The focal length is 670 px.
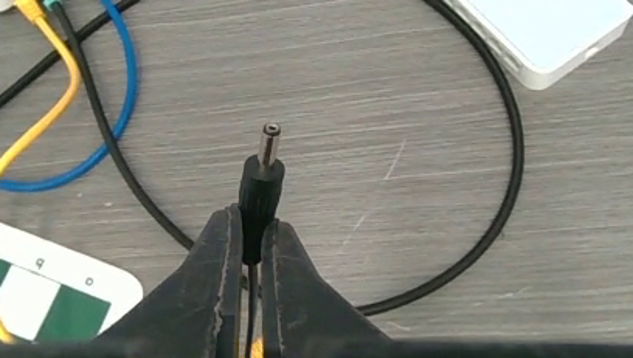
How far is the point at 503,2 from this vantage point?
1.319ft

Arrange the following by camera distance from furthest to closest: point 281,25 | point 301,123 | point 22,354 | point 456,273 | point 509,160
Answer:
1. point 281,25
2. point 301,123
3. point 509,160
4. point 456,273
5. point 22,354

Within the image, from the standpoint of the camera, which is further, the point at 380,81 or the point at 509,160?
the point at 380,81

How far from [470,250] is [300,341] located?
0.30m

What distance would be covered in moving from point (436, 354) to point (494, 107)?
15.13 inches

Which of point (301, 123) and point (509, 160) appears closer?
point (509, 160)

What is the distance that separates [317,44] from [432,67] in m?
0.07

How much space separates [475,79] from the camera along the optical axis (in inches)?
16.19

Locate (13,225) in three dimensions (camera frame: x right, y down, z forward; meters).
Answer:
(-0.195, 0.030, 0.419)

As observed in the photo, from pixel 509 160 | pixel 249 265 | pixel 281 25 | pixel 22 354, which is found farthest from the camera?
pixel 281 25

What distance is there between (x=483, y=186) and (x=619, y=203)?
7.1cm

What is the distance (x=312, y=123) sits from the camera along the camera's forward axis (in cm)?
41.6

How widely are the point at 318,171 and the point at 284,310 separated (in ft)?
1.03

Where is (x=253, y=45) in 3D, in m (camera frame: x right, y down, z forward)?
(-0.042, -0.089, 0.442)

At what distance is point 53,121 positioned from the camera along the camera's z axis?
0.41m

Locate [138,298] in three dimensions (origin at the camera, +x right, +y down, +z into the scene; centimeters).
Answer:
(-10.4, 7.0, 38.9)

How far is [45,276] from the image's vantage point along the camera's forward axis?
1.319 ft

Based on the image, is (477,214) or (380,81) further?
(380,81)

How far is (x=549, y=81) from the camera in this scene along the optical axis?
1.304ft

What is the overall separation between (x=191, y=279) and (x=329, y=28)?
356 millimetres

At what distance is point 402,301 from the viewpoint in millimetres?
365

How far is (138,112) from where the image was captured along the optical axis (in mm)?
436

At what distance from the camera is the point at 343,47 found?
43.2 centimetres
